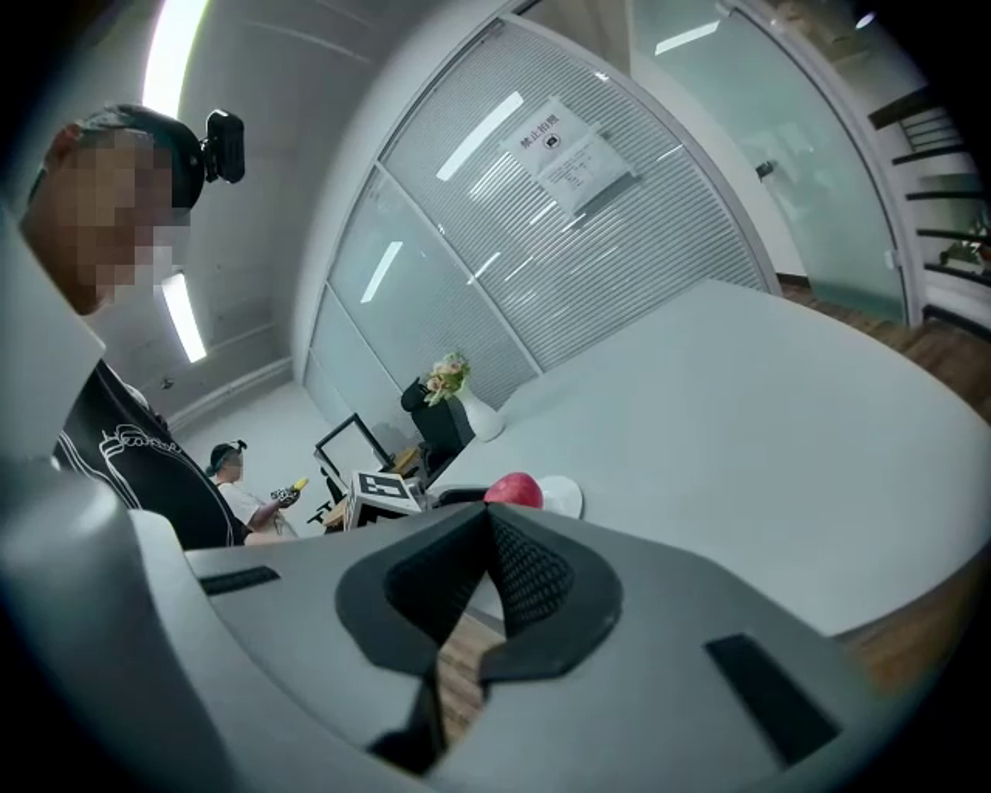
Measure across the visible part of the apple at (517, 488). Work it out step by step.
True span ≈ 6.3 cm
Edges: (491, 486), (540, 491)
Span in the image = sqrt((540 - 491)^2 + (491 - 486)^2) = 49 px
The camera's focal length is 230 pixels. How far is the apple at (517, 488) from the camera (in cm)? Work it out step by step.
Depth = focal length * true span / span in the image = 230 * 6.3 / 49 = 29.6 cm
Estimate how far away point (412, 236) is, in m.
1.198
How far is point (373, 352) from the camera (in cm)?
184.1
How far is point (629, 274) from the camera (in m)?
0.832
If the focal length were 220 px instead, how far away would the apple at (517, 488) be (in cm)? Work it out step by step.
Depth = focal length * true span / span in the image = 220 * 6.3 / 49 = 28.3 cm
